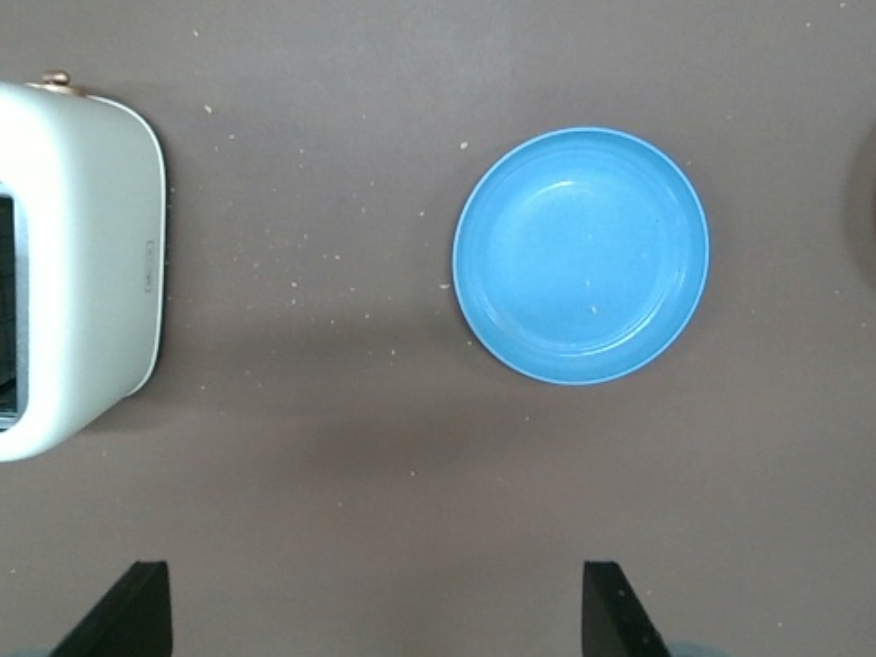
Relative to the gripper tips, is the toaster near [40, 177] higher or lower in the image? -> higher
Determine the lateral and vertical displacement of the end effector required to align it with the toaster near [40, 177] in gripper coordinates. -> left: 20.0 cm / up: 11.7 cm
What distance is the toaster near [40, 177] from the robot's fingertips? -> approximately 32.4 cm
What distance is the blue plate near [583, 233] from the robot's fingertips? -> approximately 42.6 cm
